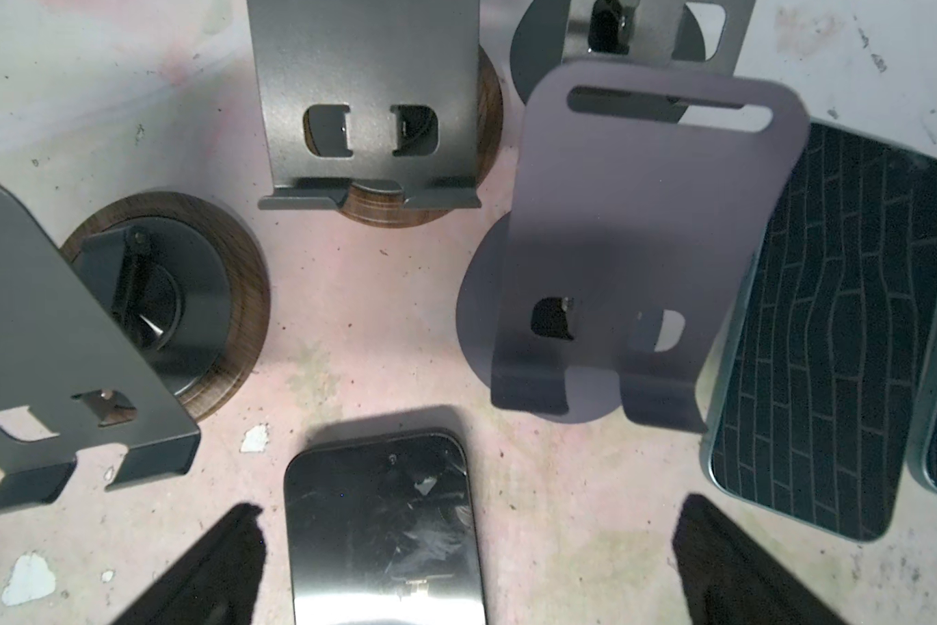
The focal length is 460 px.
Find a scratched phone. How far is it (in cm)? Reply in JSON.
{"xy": [380, 508], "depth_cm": 17.6}
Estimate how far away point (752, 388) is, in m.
0.182
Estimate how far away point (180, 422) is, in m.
0.150
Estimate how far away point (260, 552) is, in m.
0.094
